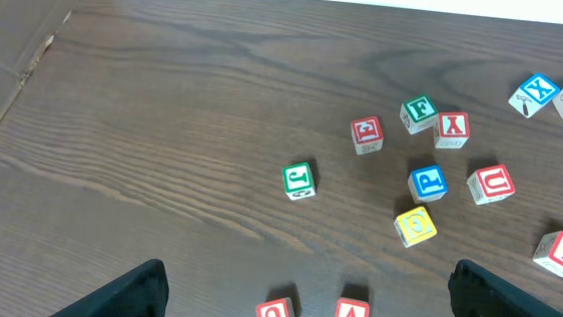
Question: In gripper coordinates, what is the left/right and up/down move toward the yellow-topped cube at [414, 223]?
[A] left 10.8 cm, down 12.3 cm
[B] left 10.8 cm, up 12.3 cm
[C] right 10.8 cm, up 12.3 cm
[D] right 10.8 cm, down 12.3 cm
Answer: D

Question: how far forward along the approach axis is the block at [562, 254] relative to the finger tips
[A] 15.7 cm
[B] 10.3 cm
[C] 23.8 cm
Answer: A

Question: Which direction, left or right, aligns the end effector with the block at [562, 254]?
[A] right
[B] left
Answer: A

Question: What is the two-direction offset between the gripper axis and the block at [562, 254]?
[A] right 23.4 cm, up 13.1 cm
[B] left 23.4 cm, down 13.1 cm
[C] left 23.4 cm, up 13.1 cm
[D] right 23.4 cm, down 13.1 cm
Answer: D

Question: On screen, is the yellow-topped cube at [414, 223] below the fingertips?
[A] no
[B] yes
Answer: A

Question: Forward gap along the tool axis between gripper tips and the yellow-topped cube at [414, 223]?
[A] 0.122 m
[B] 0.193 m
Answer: B

